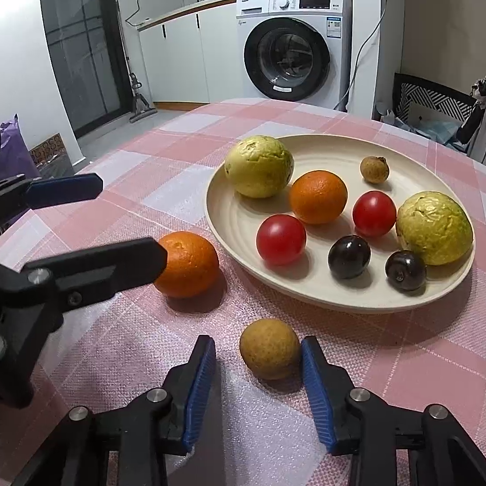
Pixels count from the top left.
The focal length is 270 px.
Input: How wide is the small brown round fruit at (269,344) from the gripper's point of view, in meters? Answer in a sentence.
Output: Width-wise, the small brown round fruit at (269,344) comes in at 0.026 meters.
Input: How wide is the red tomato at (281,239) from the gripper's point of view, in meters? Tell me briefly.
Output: Width-wise, the red tomato at (281,239) comes in at 0.028 meters.
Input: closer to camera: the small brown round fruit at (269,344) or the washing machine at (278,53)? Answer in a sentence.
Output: In the comparison between the small brown round fruit at (269,344) and the washing machine at (278,53), the closer to the camera is the small brown round fruit.
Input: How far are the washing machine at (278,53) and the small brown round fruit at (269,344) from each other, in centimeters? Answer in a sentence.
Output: The vector from the washing machine at (278,53) to the small brown round fruit at (269,344) has a length of 159.3 centimeters.
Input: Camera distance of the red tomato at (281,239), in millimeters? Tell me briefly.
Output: The depth of the red tomato at (281,239) is 147 millimeters.
